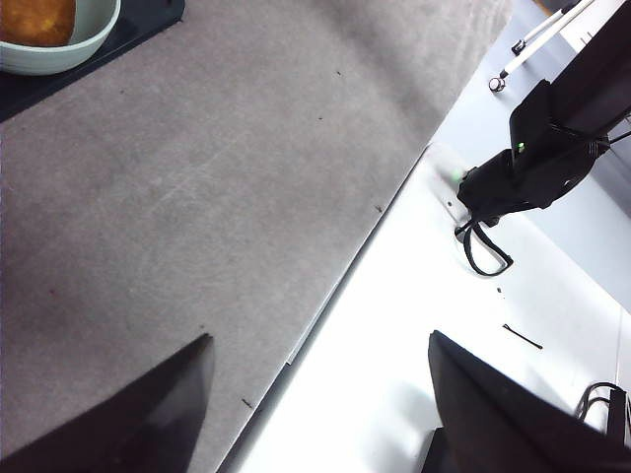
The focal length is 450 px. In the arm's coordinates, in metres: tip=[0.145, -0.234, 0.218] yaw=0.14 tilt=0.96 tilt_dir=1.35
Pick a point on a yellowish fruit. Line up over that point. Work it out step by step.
Yellowish fruit: at (35, 20)
Spot straight below the gripper: (182, 427)
Gap right in the image: about -0.143 m
Gap up in the image: about 0.237 m
Image right, in the arm's axes = (cos(yaw), sin(yaw)) = (cos(0.14), sin(0.14)) = (0.990, 0.140)
Image up, in the arm's axes = (-sin(yaw), cos(yaw)) = (-0.140, 0.990)
Move = gap right * image right + gap up * image up = -0.143 * (0.990, 0.140) + 0.237 * (-0.140, 0.990) = (-0.175, 0.215) m
Goal = tip + move = (0.145, -0.234) + (-0.175, 0.215) = (-0.030, -0.019) m
Distance to move = sqrt((-0.175)^2 + 0.215^2) = 0.277 m
Lined up before the move (within 0.02 m)? 0.277 >= 0.02, so no
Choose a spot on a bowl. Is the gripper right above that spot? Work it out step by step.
Bowl: at (60, 49)
Spot straight below the gripper: (182, 427)
Gap right in the image: about -0.120 m
Gap up in the image: about 0.213 m
Image right, in the arm's axes = (cos(yaw), sin(yaw)) = (cos(0.14), sin(0.14)) = (0.990, 0.140)
Image up, in the arm's axes = (-sin(yaw), cos(yaw)) = (-0.140, 0.990)
Move = gap right * image right + gap up * image up = -0.120 * (0.990, 0.140) + 0.213 * (-0.140, 0.990) = (-0.149, 0.194) m
Goal = tip + move = (0.145, -0.234) + (-0.149, 0.194) = (-0.004, -0.040) m
Distance to move = sqrt((-0.149)^2 + 0.194^2) = 0.245 m
Lined up (within 0.02 m)? 0.245 >= 0.02, so no
